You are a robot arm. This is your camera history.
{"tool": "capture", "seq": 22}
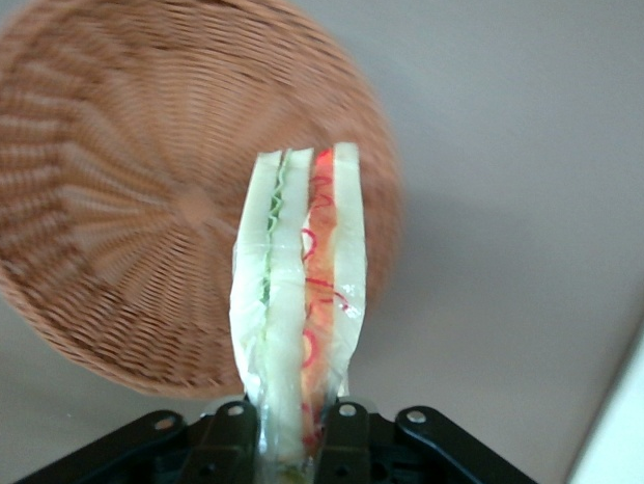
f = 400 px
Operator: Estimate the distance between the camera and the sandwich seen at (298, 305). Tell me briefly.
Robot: Looks like 5 inches.
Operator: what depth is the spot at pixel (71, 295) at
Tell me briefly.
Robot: 12 inches.
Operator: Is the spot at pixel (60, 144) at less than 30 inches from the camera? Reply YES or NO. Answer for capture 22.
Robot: YES.
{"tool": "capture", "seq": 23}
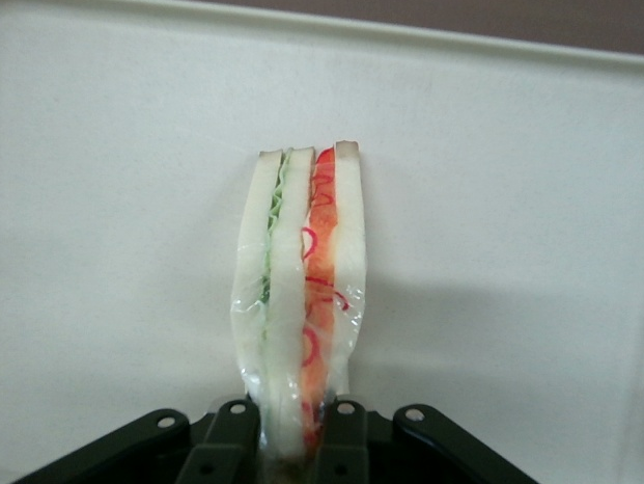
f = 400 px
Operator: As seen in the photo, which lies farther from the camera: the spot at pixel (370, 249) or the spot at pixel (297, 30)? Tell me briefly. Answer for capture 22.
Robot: I'd go with the spot at pixel (370, 249).
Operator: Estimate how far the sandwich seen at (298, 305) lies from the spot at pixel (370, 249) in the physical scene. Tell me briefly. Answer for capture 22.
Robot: It comes to 6 inches.
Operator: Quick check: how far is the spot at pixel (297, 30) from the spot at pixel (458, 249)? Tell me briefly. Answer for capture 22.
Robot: Estimated: 8 inches.
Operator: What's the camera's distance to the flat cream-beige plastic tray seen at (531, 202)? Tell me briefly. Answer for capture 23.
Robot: 8 inches, roughly.
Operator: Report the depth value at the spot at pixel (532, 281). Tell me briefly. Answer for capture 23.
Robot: It's roughly 8 inches from the lens.
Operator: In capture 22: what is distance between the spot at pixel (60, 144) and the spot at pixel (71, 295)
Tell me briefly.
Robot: My estimate is 5 inches.
